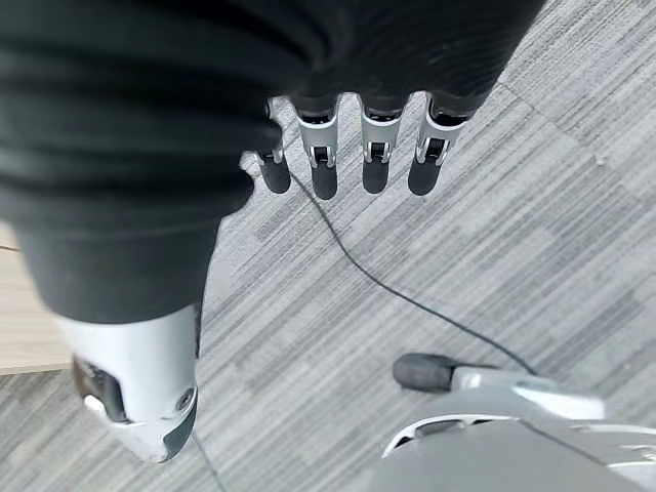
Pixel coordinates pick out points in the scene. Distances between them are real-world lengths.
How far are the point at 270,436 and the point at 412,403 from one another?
293 millimetres

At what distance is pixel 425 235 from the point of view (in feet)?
2.078

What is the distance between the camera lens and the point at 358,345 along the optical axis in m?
0.633

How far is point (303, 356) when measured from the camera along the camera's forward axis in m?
0.663

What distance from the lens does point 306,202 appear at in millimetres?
710

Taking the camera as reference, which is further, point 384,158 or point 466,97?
point 384,158

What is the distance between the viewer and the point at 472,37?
71mm

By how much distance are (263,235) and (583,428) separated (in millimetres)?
611

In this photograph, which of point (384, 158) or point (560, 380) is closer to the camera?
point (384, 158)

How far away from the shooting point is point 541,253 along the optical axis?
22.58 inches

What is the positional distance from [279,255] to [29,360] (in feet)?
1.686

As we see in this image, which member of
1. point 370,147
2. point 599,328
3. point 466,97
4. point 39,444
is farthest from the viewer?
point 39,444

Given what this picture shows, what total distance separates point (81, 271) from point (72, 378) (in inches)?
40.51

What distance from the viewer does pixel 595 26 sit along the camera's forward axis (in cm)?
60.2

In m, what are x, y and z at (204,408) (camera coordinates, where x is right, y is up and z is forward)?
(-0.233, -0.322, 0.712)

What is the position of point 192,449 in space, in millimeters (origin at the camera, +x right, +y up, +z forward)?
(-258, -409, 707)

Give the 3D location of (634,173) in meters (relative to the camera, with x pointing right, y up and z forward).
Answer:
(0.558, 0.150, 0.549)

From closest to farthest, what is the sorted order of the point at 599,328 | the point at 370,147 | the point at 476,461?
the point at 370,147
the point at 476,461
the point at 599,328

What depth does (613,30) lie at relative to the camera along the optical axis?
0.591 metres

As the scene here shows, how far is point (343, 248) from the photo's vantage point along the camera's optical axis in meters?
0.671

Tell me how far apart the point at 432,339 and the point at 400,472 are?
428 mm

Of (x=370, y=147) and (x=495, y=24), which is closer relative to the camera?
(x=495, y=24)

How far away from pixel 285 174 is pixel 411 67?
108 mm
